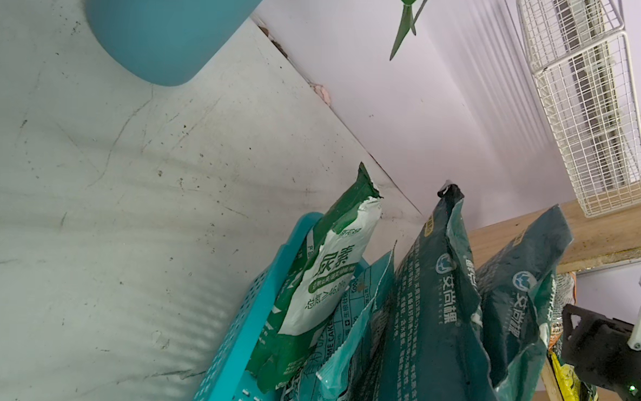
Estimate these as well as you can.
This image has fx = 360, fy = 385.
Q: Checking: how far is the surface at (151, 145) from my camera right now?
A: about 38.5 centimeters
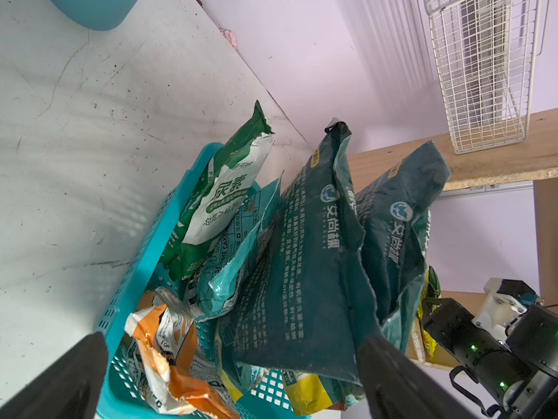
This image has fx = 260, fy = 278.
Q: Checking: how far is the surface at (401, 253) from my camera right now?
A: about 22.8 centimeters
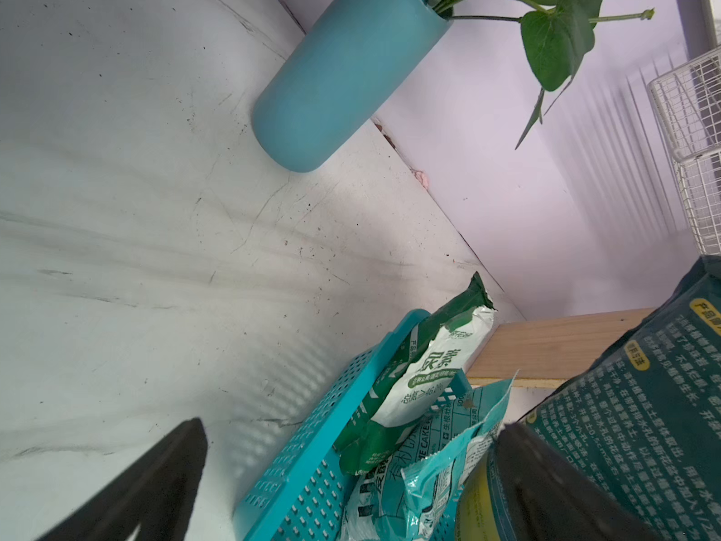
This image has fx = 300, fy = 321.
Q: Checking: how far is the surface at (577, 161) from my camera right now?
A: about 45.8 centimeters
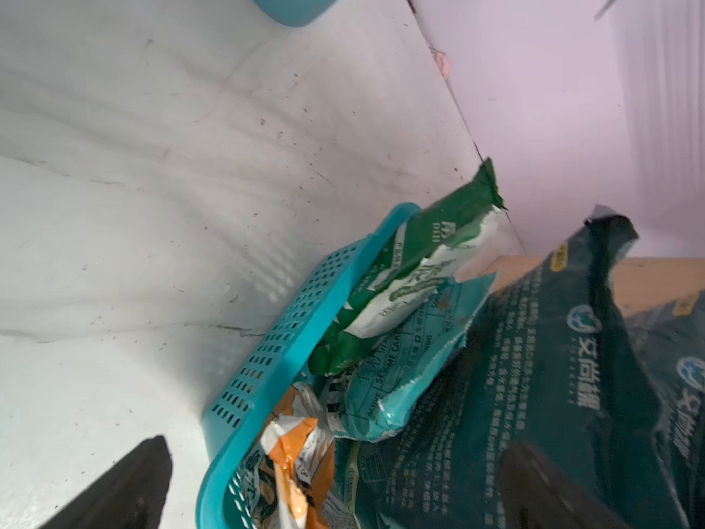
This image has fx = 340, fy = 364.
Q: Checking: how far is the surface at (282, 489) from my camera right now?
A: about 16.2 centimeters
